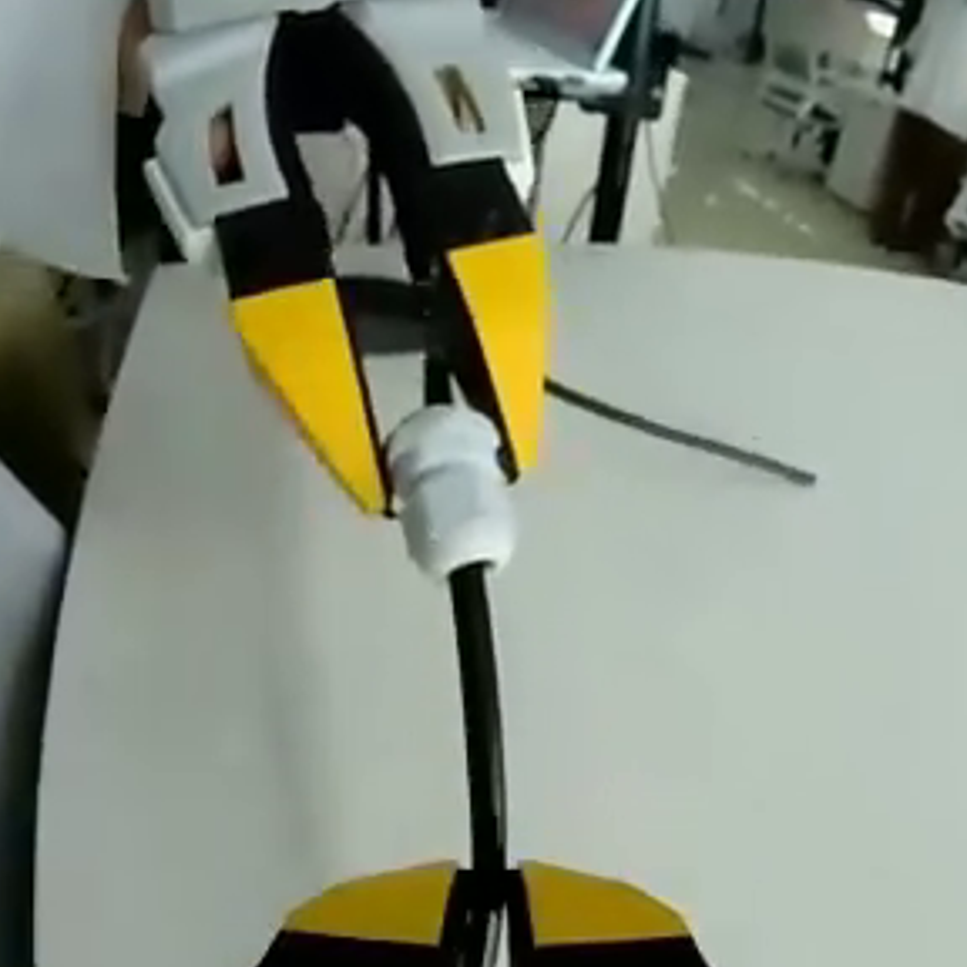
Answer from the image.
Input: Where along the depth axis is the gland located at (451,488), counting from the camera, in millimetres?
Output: The gland located at (451,488) sits about 123mm away.
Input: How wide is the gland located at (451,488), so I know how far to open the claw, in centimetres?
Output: The gland located at (451,488): about 2.1cm.
